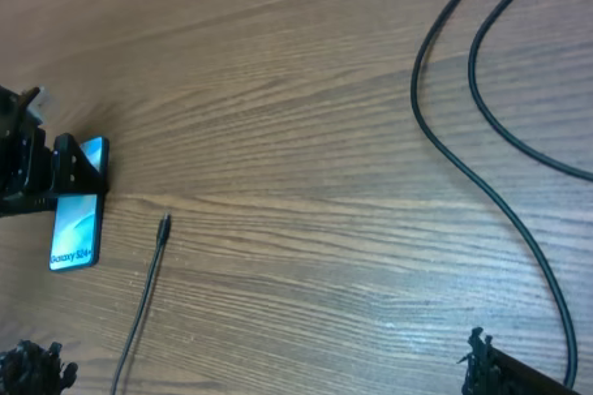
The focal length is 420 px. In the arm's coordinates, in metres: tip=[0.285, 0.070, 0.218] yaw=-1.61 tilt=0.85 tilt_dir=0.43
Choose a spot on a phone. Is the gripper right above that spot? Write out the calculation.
Phone: pixel (78, 219)
Going straight down, the gripper lands at: (416, 352)
Offset right in the picture ≈ -0.355 m
Offset up in the picture ≈ 0.140 m
Picture right, in the arm's axes = (cos(yaw), sin(yaw)) = (cos(-1.61), sin(-1.61)) = (-0.039, -0.999)
Picture up, in the arm's axes = (-sin(yaw), cos(yaw)) = (0.999, -0.039)
Move = offset right × picture right + offset up × picture up = -0.355 × (-0.039, -0.999) + 0.140 × (0.999, -0.039) = (0.154, 0.349) m
Goal = tip + move = (0.285, 0.070) + (0.154, 0.349) = (0.439, 0.419) m
Length of the move = √(0.154² + 0.349²) = 0.381 m
Lined up (within 0.02 m)? 0.381 ≥ 0.02, so no
